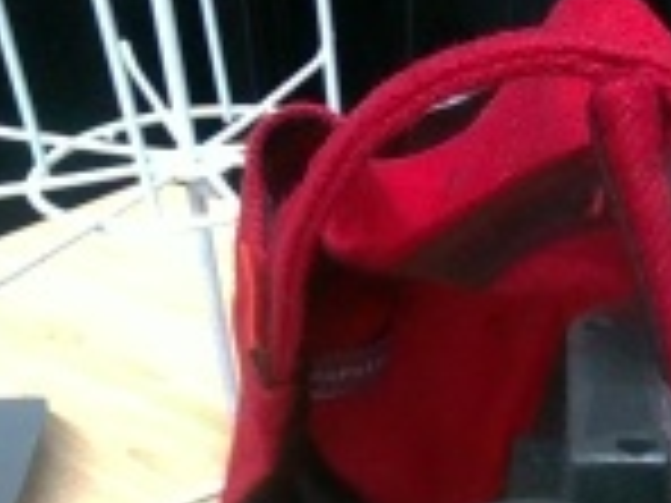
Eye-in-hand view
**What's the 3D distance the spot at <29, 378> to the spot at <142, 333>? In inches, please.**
around 2.7 in

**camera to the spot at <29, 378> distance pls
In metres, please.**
around 0.614 m

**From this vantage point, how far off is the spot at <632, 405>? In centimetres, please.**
around 8.3 cm

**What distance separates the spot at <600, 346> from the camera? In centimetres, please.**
around 9.6 cm

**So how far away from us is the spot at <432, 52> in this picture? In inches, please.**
around 69.0 in

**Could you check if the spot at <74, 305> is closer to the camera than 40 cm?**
no

